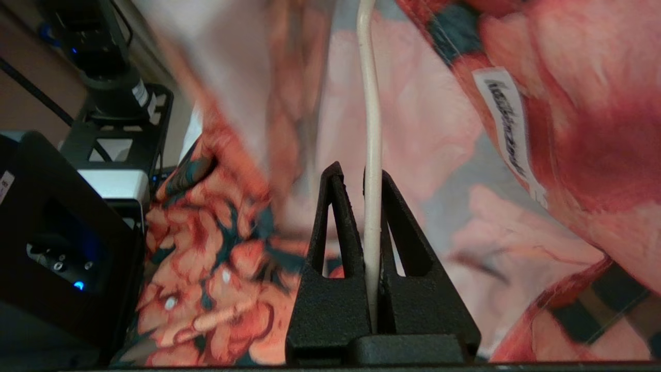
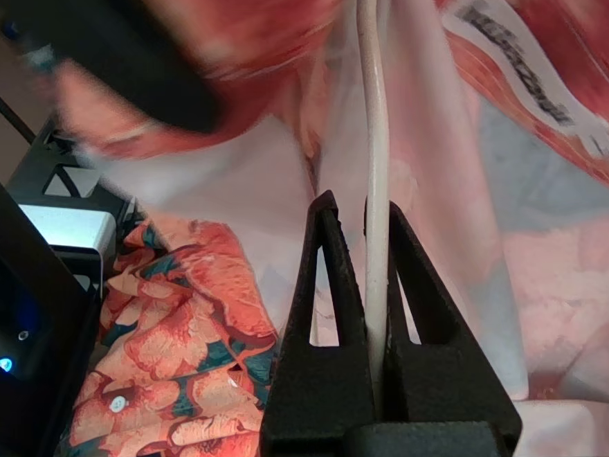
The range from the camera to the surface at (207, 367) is 32.5 cm.
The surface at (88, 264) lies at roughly 47.2 cm from the camera.
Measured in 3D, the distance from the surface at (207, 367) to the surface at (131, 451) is 7.4 cm.
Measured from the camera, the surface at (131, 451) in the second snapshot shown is 31.0 cm away.
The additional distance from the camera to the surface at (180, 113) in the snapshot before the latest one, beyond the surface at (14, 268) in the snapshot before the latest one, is 37.0 cm.
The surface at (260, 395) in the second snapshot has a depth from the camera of 30.0 cm.
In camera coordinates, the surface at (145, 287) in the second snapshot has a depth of 40.1 cm.
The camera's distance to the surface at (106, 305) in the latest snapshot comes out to 44.7 cm.
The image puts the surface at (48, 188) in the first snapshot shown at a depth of 29.5 cm.
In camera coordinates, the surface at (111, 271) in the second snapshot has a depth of 48.7 cm.
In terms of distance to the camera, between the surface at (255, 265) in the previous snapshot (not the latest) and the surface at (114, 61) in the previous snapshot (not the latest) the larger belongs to the surface at (114, 61) in the previous snapshot (not the latest).
